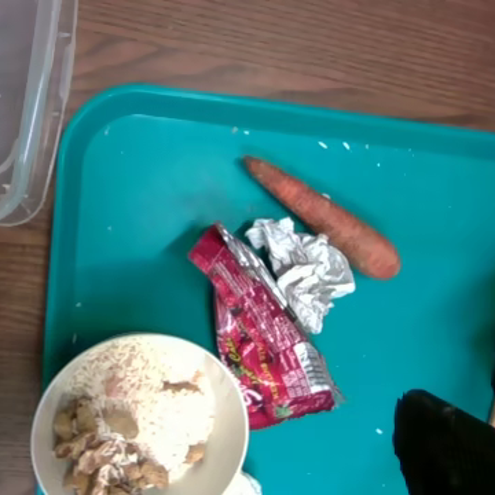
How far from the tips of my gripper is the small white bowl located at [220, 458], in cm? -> Approximately 19.4 centimetres.
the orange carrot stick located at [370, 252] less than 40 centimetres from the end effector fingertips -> Yes
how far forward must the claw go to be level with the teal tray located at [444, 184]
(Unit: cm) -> 23.7 centimetres.
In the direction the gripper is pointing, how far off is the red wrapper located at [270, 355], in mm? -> I'd say 144 millimetres.
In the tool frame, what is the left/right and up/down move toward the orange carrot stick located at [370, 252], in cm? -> Shift 11.8 centimetres to the right and 5.3 centimetres down.
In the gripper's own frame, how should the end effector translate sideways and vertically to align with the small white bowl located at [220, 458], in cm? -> The sideways and vertical offset from the gripper's axis to the small white bowl located at [220, 458] is 2.2 centimetres to the right and 15.6 centimetres down.
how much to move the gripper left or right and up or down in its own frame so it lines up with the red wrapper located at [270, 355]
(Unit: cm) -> The alignment correction needed for the red wrapper located at [270, 355] in the gripper's own frame is 5.2 centimetres to the right and 10.4 centimetres down.
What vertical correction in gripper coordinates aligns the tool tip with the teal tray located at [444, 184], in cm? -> For the arm to point straight at the teal tray located at [444, 184], its up/down shift in the gripper's own frame is 2.6 centimetres down.
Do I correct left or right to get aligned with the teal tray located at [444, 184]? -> Should be right.
